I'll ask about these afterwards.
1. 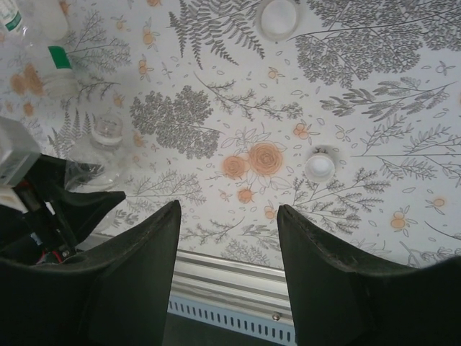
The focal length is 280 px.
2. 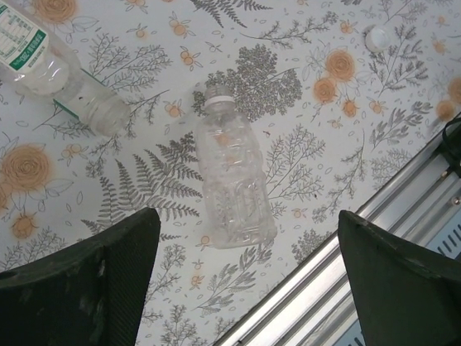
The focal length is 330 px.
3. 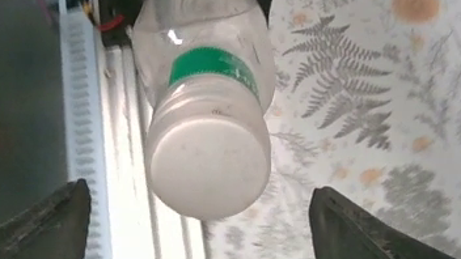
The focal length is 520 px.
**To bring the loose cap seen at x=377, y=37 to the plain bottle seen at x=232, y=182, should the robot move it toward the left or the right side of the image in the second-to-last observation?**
left

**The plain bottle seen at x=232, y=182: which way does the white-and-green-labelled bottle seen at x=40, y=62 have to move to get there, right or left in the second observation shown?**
right

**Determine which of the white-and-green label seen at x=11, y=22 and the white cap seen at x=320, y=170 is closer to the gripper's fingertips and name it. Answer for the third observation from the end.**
white cap

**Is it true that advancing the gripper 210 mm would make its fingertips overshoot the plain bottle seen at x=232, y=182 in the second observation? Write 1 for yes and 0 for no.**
1

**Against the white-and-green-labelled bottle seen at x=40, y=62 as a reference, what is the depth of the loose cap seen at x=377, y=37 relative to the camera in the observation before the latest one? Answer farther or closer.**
farther

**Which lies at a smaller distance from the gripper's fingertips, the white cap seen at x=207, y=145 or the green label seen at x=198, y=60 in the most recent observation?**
white cap

